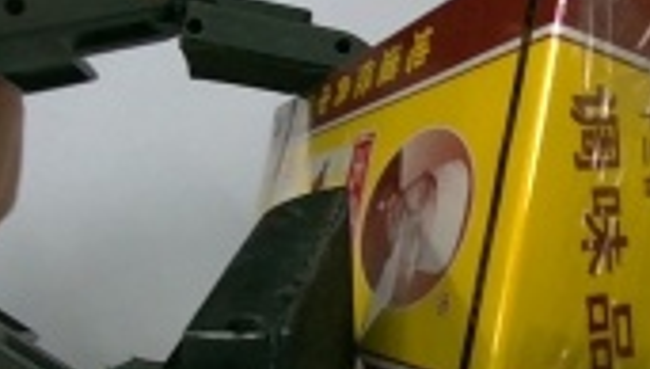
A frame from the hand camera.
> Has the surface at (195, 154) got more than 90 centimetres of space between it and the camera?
nope
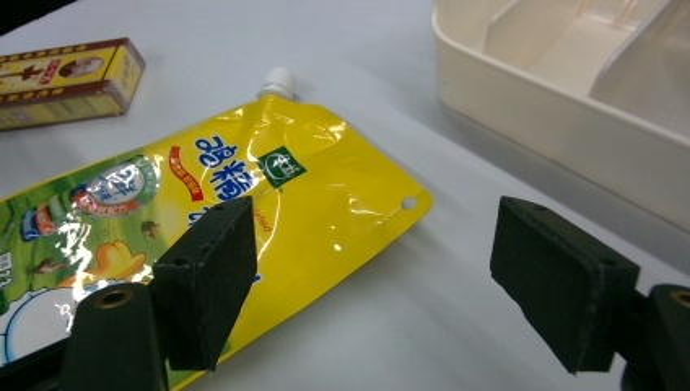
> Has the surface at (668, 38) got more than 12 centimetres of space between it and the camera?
yep
